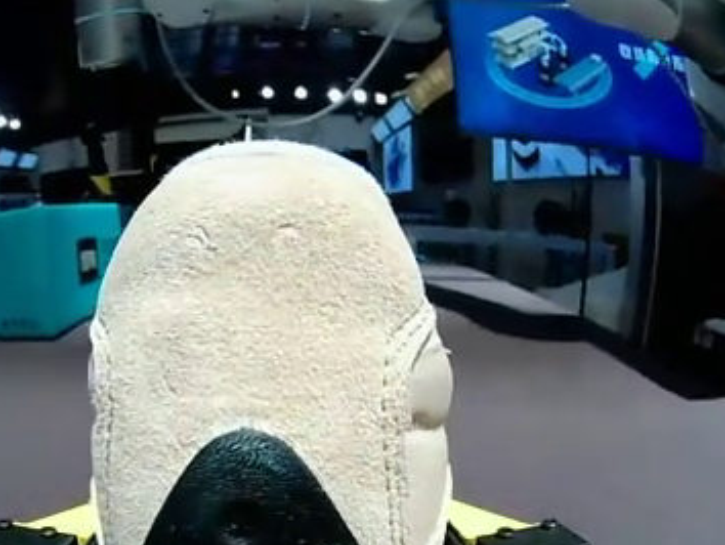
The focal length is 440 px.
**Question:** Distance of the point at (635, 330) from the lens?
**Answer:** Close to 163.2 centimeters.

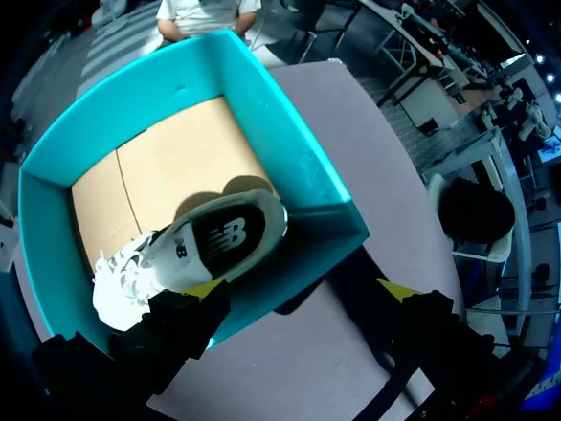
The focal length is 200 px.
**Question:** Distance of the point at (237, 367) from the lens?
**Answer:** Close to 23.3 centimeters.

